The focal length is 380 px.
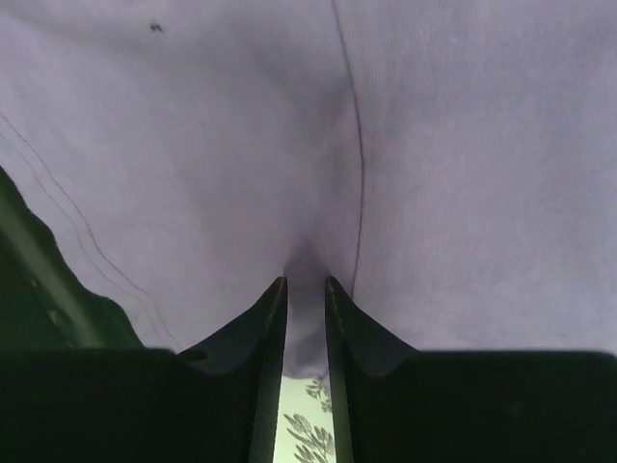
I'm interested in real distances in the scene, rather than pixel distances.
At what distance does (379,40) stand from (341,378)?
0.317ft

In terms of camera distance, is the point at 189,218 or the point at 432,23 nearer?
the point at 432,23

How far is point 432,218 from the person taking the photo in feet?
0.435

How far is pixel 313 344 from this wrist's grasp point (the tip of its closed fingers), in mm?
34

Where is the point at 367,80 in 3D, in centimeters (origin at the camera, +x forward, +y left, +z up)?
(11.9, -1.9, 4.9)

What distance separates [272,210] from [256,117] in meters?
0.034

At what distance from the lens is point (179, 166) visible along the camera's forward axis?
0.474ft

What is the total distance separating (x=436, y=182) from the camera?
0.128 metres

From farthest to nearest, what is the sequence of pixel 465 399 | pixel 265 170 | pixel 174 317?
pixel 174 317, pixel 265 170, pixel 465 399

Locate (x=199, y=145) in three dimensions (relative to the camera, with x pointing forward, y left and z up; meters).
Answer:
(0.139, 0.040, 0.033)

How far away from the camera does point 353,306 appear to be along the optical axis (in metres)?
0.108

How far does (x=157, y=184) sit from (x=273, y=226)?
0.049m

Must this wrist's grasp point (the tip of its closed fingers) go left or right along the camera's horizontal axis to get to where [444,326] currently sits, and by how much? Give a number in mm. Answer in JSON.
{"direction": "right", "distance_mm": 55}

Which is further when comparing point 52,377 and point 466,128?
point 466,128

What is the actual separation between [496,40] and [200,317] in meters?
0.156

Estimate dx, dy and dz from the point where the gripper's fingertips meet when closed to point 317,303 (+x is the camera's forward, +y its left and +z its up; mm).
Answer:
(9, -5, -9)

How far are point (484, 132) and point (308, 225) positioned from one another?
0.067 meters

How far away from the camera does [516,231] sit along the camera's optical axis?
12.9 cm

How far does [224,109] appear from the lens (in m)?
0.132

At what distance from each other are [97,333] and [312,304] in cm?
11.6

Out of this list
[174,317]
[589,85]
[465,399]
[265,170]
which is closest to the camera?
[465,399]

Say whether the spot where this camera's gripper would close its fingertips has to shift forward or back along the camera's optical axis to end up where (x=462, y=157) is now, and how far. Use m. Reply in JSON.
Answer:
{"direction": "back", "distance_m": 0.027}

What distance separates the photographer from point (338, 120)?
126mm

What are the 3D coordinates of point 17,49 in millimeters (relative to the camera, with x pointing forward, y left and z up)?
(138, 107, 68)

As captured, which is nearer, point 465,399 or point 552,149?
point 465,399

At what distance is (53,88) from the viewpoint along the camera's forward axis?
14.1 cm

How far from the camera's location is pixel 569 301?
13.4 cm
